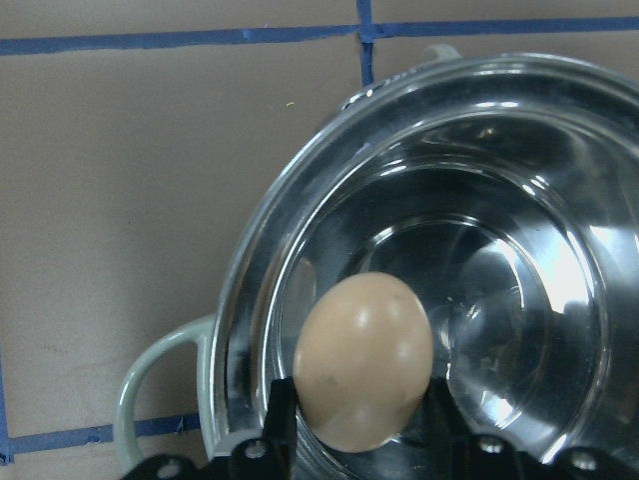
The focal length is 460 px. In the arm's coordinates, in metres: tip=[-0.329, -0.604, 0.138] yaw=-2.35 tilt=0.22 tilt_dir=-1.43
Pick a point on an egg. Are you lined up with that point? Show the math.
Egg: pixel (363, 362)
Going straight down, the gripper lands at: (358, 408)
Error right in the picture ~ -0.002 m
Error up in the picture ~ 0.019 m
Picture right, in the arm's axes = (cos(yaw), sin(yaw)) = (cos(-2.35), sin(-2.35)) = (-0.703, -0.711)
Picture up, in the arm's axes = (-sin(yaw), cos(yaw)) = (0.711, -0.703)
Move = error right * picture right + error up * picture up = -0.002 * (-0.703, -0.711) + 0.019 * (0.711, -0.703) = (0.015, -0.012) m
Target = tip + move = (-0.329, -0.604) + (0.015, -0.012) = (-0.314, -0.616) m
Length of the move = sqrt(0.015**2 + (-0.012)**2) = 0.019 m
Lined up (within 0.02 m)? 0.019 < 0.02, so yes
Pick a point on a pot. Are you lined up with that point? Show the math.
Pot: pixel (560, 180)
Going straight down, the gripper lands at: (358, 408)
Error right in the picture ~ 0.121 m
Error up in the picture ~ 0.093 m
Picture right, in the arm's axes = (cos(yaw), sin(yaw)) = (cos(-2.35), sin(-2.35)) = (-0.703, -0.711)
Picture up, in the arm's axes = (-sin(yaw), cos(yaw)) = (0.711, -0.703)
Move = error right * picture right + error up * picture up = 0.121 * (-0.703, -0.711) + 0.093 * (0.711, -0.703) = (-0.019, -0.151) m
Target = tip + move = (-0.329, -0.604) + (-0.019, -0.151) = (-0.348, -0.755) m
Length of the move = sqrt((-0.019)**2 + (-0.151)**2) = 0.152 m
Lined up (within 0.02 m)? 0.152 >= 0.02, so no
